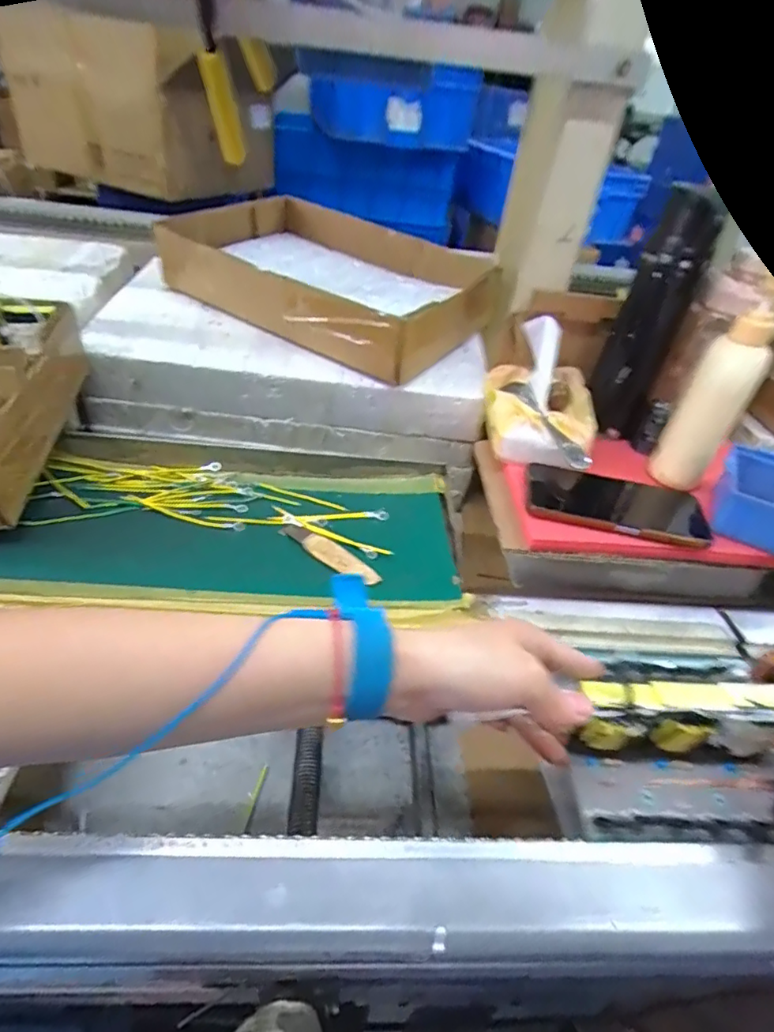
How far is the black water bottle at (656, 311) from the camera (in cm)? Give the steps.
Edge pixels: (708, 186), (600, 434)
Real size: about 27.1 cm
Size in pixels = sqrt((708 - 600)^2 + (434 - 186)^2) = 270 px
Focal length: about 550 px
Depth = focal length * real size / size in pixels = 550 * 27.1 / 270 = 55.2 cm
